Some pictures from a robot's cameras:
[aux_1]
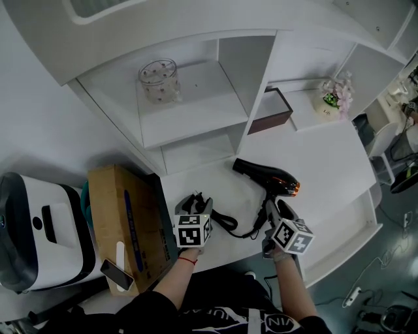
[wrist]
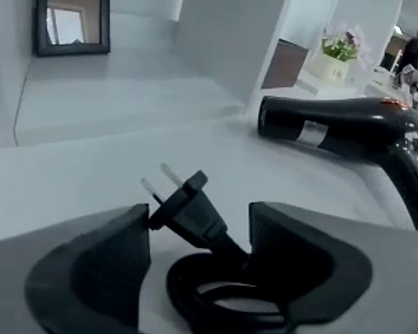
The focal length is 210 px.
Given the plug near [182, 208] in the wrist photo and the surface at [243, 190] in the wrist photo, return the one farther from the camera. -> surface at [243, 190] in the wrist photo
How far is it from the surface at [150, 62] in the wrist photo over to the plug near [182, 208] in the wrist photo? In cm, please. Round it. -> 29
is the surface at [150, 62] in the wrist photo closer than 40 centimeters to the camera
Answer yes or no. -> Yes
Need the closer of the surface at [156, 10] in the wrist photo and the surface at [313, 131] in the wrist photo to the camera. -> surface at [313, 131] in the wrist photo
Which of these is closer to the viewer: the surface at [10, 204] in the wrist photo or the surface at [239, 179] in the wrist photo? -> surface at [10, 204] in the wrist photo
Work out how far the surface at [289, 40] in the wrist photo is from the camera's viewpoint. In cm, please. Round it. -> 60
